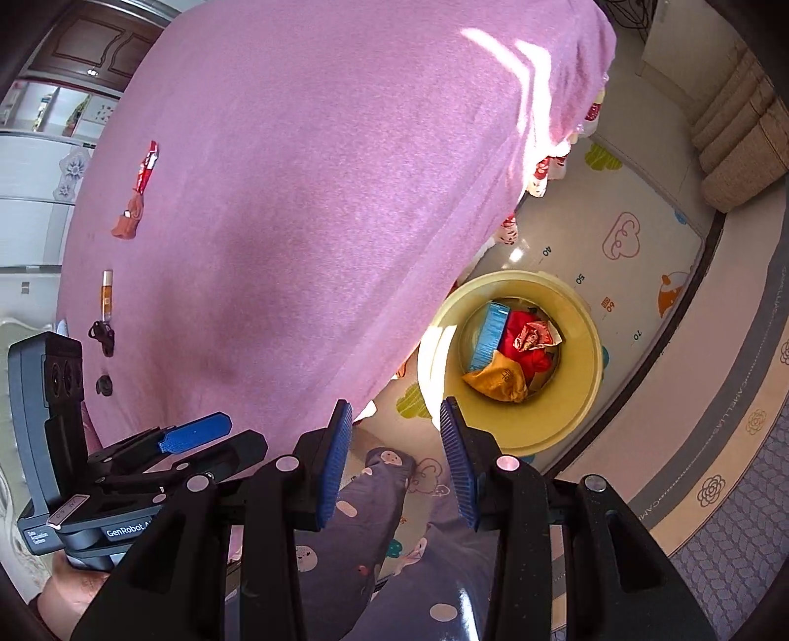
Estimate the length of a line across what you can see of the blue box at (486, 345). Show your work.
Real size ≈ 14.7 cm
Edges: (479, 369), (499, 303)
Size in the image = √((499 - 479)² + (369 - 303)²) = 69 px
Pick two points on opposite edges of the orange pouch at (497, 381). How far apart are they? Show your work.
Real size ≈ 9.1 cm
Edges: (488, 397), (511, 359)
Size in the image = √((511 - 488)² + (397 - 359)²) = 44 px
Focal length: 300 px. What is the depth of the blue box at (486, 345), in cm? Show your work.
Depth = focal length × real size / size in the image = 300 × 14.7 / 69 = 63.9 cm
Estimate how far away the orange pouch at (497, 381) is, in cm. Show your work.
Depth = focal length × real size / size in the image = 300 × 9.1 / 44 = 62.0 cm
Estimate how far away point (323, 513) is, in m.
0.070
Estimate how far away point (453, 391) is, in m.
0.578
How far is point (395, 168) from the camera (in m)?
0.210
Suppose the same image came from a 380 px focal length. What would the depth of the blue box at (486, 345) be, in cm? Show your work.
Depth = focal length × real size / size in the image = 380 × 14.7 / 69 = 81.0 cm
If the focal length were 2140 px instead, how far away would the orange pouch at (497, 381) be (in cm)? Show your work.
Depth = focal length × real size / size in the image = 2140 × 9.1 / 44 = 442.6 cm
